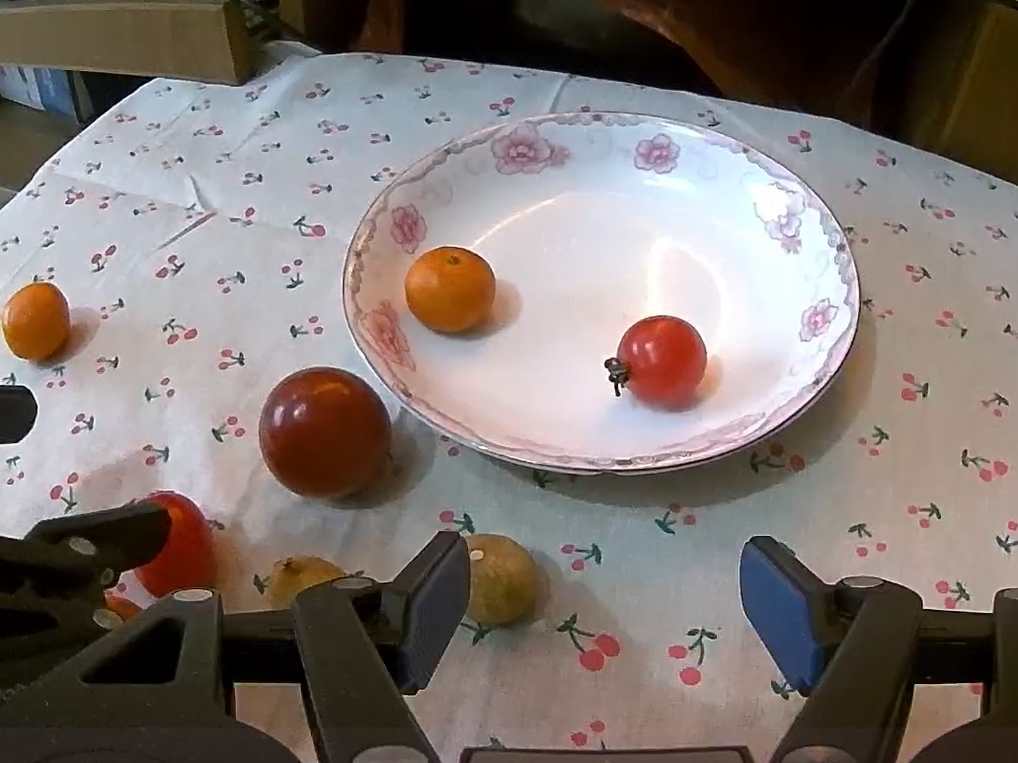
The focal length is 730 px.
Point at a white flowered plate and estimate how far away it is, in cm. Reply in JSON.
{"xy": [594, 210], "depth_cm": 30.0}
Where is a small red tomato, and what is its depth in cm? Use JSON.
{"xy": [661, 359], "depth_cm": 22.7}
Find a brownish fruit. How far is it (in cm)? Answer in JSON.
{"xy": [501, 576], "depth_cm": 18.7}
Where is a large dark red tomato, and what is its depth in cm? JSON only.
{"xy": [324, 432], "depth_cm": 20.0}
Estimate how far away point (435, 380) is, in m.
0.238
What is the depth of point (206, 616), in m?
0.076
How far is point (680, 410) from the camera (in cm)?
23.8
